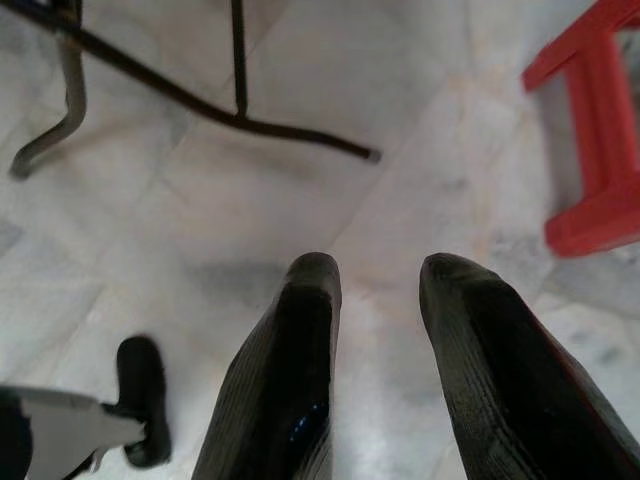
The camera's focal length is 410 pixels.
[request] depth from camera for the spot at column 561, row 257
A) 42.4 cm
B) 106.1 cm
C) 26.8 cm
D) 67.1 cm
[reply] D
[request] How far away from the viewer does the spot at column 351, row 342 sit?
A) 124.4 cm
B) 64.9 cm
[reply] B
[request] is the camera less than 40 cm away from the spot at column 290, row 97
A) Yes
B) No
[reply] B
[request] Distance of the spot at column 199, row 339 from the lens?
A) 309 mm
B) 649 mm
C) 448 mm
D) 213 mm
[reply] B
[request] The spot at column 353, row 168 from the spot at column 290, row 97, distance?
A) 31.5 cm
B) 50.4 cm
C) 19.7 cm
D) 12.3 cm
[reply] C
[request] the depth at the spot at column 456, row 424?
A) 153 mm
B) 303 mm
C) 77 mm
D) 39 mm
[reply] C
